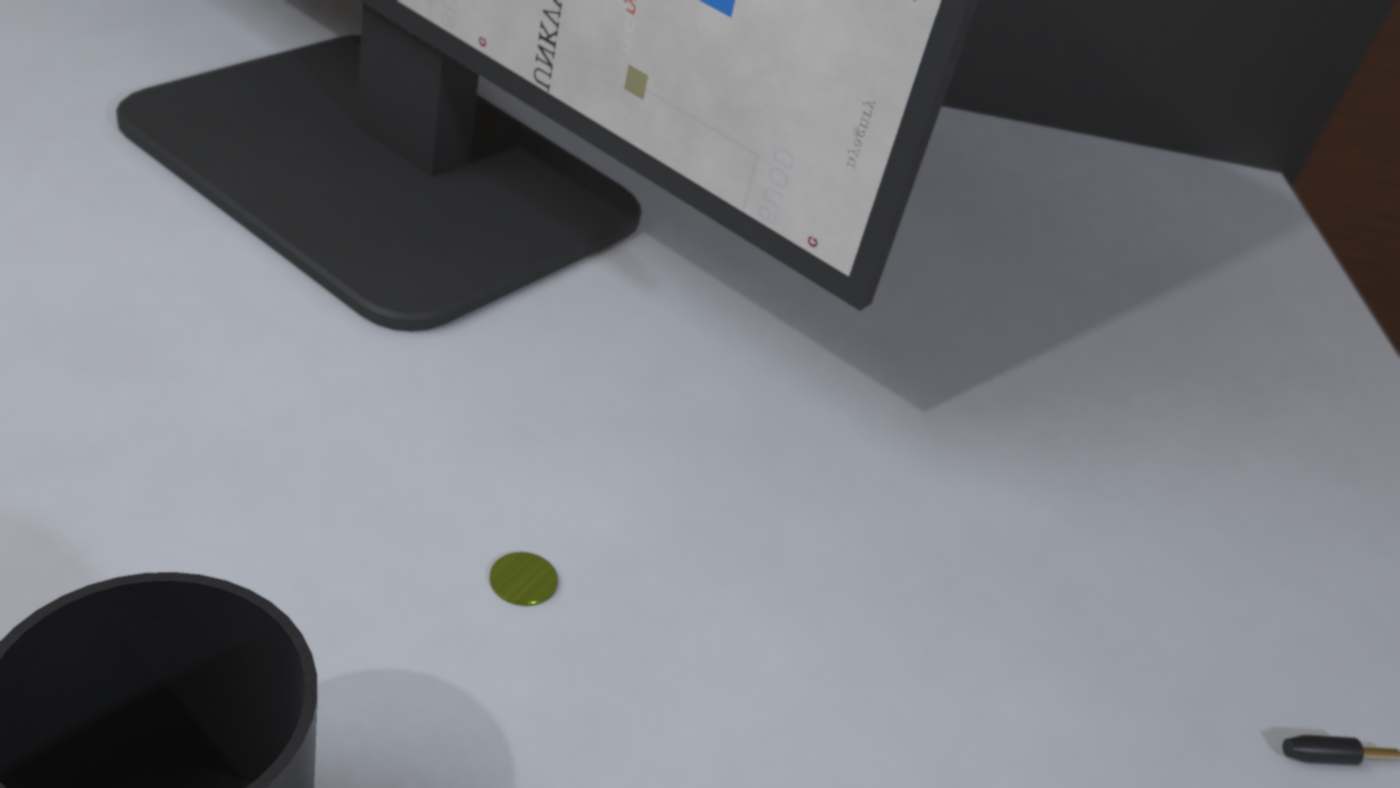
Prompt: how far the plug at (1333, 750) from the coin at (523, 579)
[m]
Response: 0.298

Prompt: how far pixel (1047, 635) from pixel (231, 281)
[m]
Response: 0.367

Prompt: how far pixel (1399, 477) from pixel (540, 54)
[m]
Response: 0.448

Prompt: how far the monitor at (518, 207) from pixel (829, 10)
[m]
Response: 0.231

Prompt: how far pixel (725, 63) from pixel (205, 18)
[m]
Response: 0.387

Prompt: Quick one: depth of the coin at (523, 579) in m?
Response: 0.476

Prompt: Depth reading at the monitor at (518, 207) in m?
Response: 0.644

